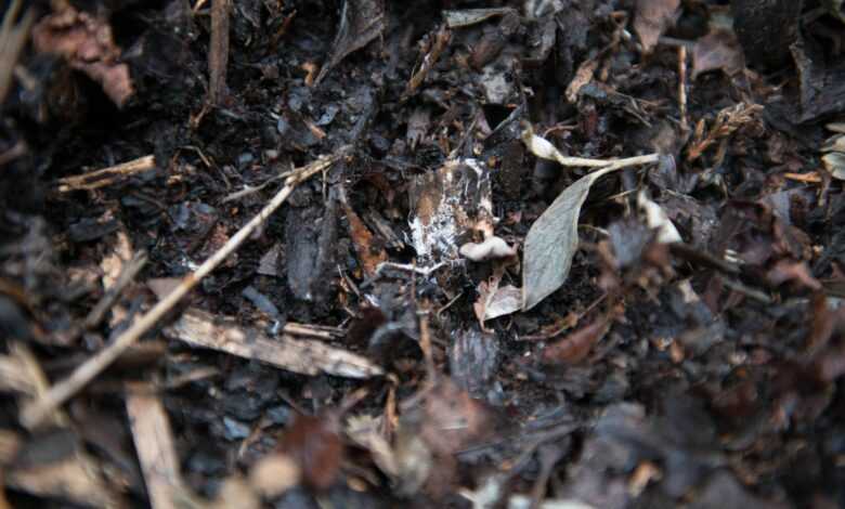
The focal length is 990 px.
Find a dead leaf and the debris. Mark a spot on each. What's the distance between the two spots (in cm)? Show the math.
Dead leaf: at (554, 242), depth ≈ 28.4 cm
Debris: at (159, 309), depth ≈ 25.4 cm
Offset in the image plane ≈ 10.7 cm
Depth offset = 28.4 − 25.4 = 3.0 cm
Distance = √(offset in the image plane² + depth offset²) = √(10.7² + 3.0²) = 11.1 cm
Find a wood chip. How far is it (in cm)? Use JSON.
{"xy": [269, 347], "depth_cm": 26.5}
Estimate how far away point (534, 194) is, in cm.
30.4
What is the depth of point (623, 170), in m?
0.30
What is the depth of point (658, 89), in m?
0.32
